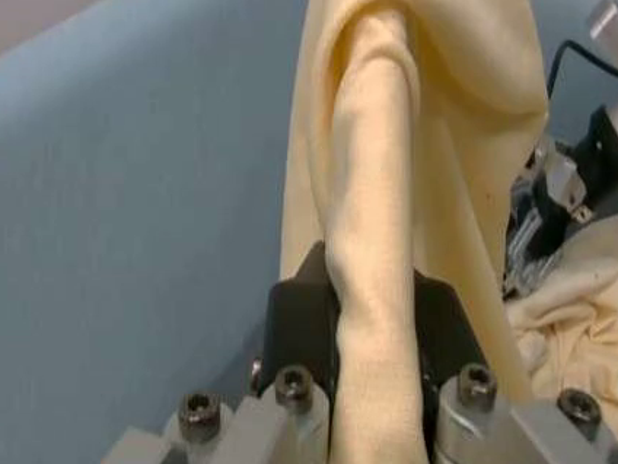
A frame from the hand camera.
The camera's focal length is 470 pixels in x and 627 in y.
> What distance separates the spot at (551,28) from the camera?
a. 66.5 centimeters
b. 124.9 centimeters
a
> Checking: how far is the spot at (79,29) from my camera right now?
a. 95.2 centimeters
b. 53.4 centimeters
b
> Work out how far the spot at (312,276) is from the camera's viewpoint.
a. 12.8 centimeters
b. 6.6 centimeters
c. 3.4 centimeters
a
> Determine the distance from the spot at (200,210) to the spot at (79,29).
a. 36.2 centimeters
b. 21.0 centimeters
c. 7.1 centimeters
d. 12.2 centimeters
b
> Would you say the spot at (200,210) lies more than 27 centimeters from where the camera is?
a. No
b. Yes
b
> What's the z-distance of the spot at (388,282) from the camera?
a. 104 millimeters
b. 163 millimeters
a
